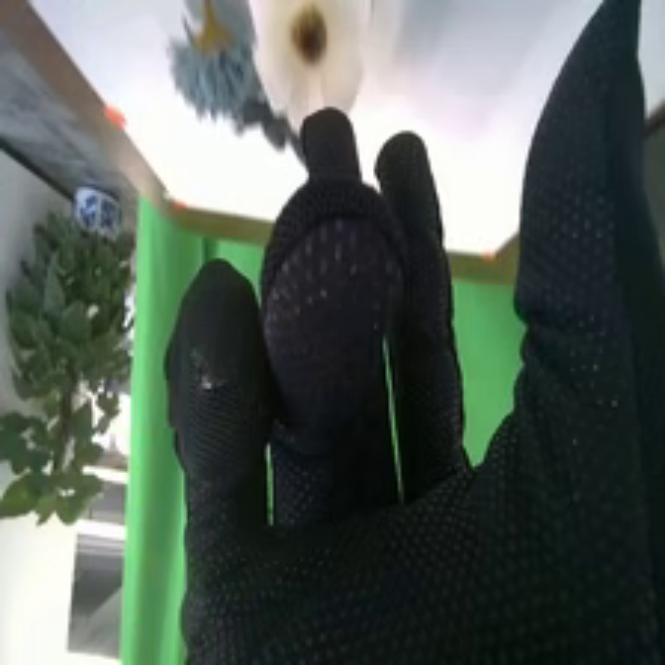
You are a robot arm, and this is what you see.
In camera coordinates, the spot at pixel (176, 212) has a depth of 30.1 centimeters.
